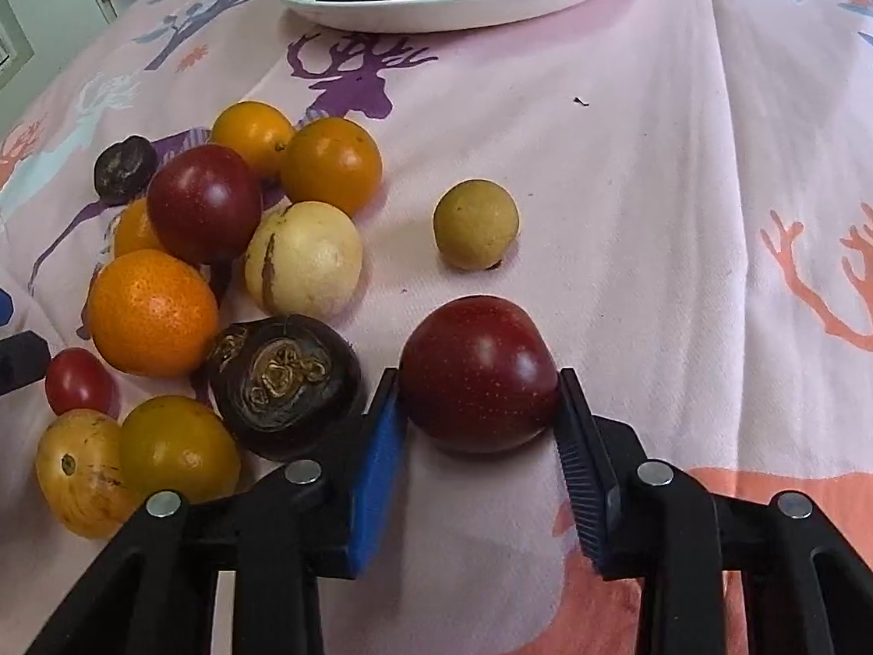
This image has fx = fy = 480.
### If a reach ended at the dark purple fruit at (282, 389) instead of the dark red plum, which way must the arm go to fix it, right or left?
right

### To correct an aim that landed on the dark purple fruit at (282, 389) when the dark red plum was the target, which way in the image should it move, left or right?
right

